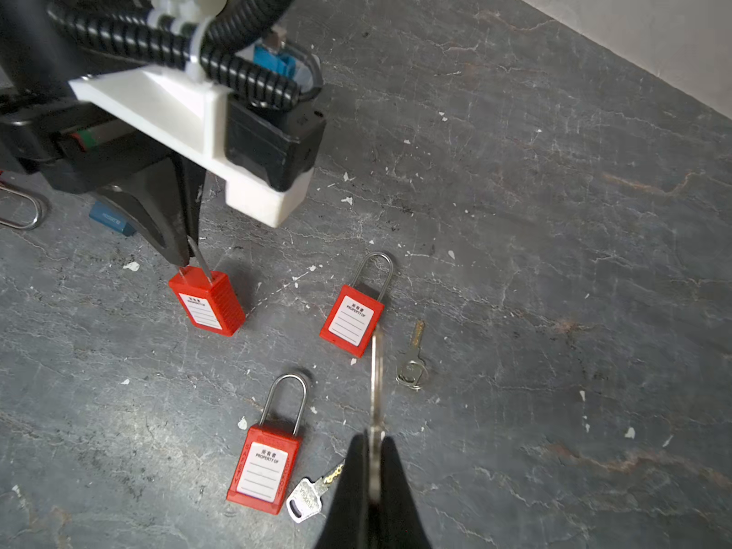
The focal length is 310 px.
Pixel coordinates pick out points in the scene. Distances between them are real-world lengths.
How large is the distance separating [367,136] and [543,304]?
0.769ft

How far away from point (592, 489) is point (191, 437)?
323mm

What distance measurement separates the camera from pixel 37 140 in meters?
0.116

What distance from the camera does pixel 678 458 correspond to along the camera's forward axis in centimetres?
25.9

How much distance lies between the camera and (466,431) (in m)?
0.255

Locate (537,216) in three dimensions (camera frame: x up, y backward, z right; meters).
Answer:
(0.056, -0.312, 0.175)

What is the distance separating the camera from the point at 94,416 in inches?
9.56

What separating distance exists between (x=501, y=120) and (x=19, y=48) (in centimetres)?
36.8

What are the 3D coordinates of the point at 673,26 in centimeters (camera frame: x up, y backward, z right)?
(26.8, -34.9, 35.5)

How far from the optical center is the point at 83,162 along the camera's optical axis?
130 millimetres

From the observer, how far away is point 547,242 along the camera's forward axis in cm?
30.5

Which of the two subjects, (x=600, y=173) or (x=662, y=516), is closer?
(x=662, y=516)

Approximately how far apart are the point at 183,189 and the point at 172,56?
0.299 feet

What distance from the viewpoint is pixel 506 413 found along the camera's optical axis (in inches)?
10.25

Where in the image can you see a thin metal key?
(376, 380)

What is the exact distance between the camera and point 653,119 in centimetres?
35.5

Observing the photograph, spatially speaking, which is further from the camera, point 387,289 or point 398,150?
point 398,150

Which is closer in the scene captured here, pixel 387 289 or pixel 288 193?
pixel 288 193
